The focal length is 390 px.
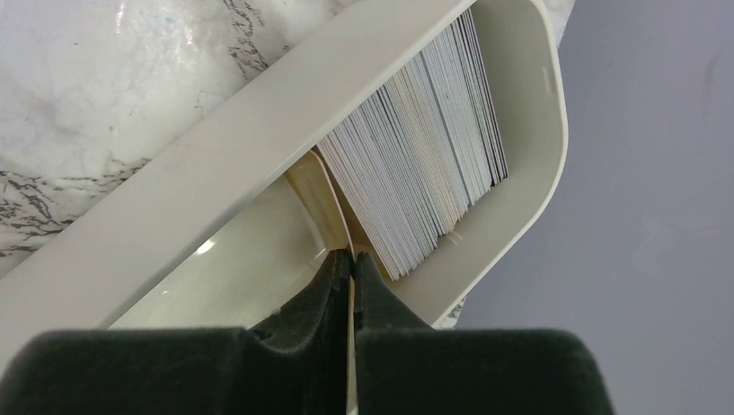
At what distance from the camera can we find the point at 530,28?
140mm

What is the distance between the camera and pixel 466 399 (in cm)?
3.0

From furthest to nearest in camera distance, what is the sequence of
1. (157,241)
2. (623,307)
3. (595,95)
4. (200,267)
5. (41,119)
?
(595,95)
(623,307)
(200,267)
(41,119)
(157,241)

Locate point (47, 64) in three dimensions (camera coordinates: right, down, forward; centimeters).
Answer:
(-10.2, -4.6, 12.4)

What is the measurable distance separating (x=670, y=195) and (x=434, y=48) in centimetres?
20.3

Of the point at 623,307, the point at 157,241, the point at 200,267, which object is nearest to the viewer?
the point at 157,241

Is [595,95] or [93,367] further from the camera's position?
[595,95]

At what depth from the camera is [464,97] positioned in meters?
0.159

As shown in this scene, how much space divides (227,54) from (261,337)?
123mm

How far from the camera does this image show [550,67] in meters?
0.147

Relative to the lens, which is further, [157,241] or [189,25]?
[189,25]

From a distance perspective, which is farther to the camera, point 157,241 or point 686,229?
point 686,229

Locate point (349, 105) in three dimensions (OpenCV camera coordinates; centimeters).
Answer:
(-0.5, -2.8, 10.8)

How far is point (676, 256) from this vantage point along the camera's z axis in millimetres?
240

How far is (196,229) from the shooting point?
0.101m

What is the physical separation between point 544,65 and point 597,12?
19.1 cm

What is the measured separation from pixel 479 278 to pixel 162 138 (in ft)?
0.456

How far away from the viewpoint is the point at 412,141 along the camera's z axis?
15.4cm

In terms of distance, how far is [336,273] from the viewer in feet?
0.378

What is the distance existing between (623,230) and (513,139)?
14.8 cm

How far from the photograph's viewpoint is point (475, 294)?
35.4cm

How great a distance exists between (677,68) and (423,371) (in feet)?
1.010

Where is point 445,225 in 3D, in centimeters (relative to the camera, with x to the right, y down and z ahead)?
(3.6, 0.8, 17.8)
